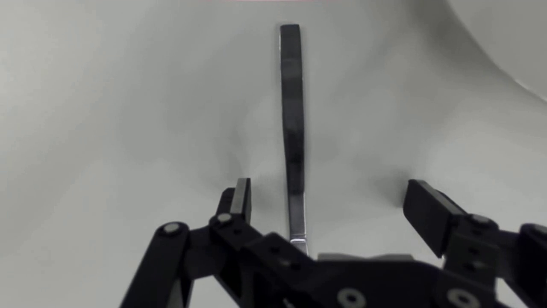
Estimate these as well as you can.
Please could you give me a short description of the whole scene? A black gripper is seen from above, reaching over a pale, plain surface. A long, thin, shiny grey strip that looks like metal lies on the surface near the middle, running down towards the gripper. Part of a white object with a curved edge shows in the top right corner.
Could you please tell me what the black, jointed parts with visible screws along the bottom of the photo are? The gripper's fingers
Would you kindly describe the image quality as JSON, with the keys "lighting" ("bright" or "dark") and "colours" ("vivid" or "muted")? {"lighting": "bright", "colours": "muted"}
camera to the spot located at (x=292, y=106) distance pls 0.15 metres
